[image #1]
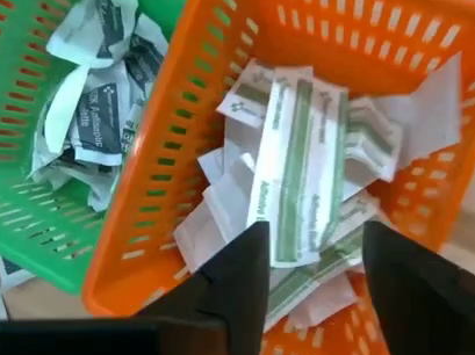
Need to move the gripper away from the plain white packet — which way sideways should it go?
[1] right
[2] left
[2] left
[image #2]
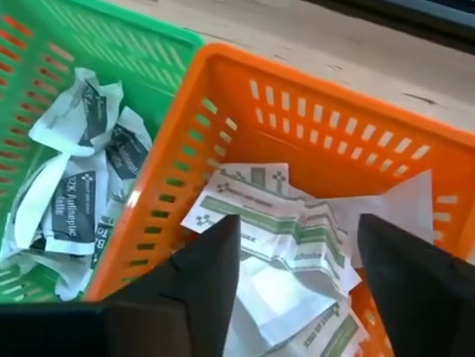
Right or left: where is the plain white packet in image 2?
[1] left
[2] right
[1] left
